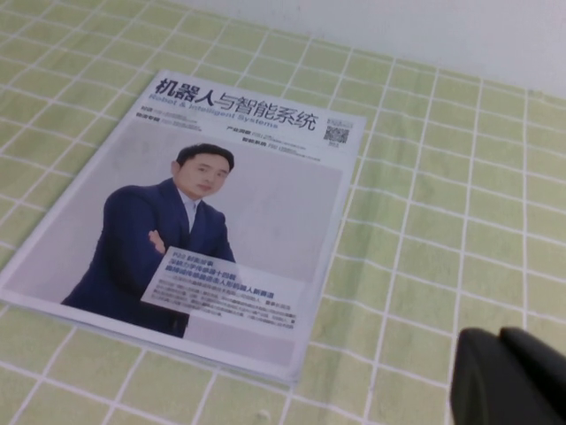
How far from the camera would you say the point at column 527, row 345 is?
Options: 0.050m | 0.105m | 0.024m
0.105m
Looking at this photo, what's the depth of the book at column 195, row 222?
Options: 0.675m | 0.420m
0.420m
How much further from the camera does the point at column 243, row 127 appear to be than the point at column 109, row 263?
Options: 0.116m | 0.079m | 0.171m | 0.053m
0.116m
